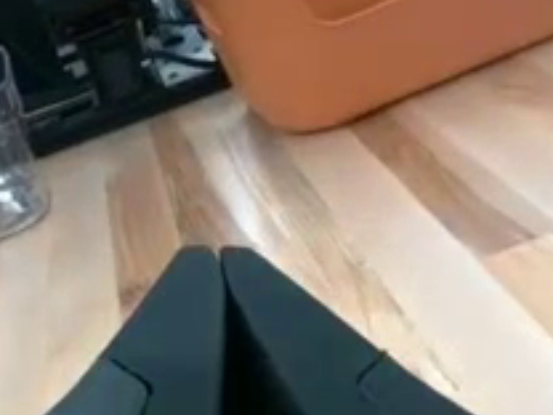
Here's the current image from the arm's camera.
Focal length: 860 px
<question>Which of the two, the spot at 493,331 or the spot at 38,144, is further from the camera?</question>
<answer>The spot at 38,144</answer>
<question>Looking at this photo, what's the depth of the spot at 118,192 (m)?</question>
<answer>About 0.601 m</answer>
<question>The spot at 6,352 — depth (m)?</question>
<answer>About 0.454 m</answer>
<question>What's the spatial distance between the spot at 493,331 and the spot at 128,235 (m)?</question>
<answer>About 0.244 m</answer>
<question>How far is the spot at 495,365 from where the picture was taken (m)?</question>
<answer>About 0.355 m</answer>
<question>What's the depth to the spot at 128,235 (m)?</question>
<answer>About 0.537 m</answer>
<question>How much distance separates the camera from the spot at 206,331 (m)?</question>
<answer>About 0.082 m</answer>
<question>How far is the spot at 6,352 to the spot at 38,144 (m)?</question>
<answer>About 0.299 m</answer>
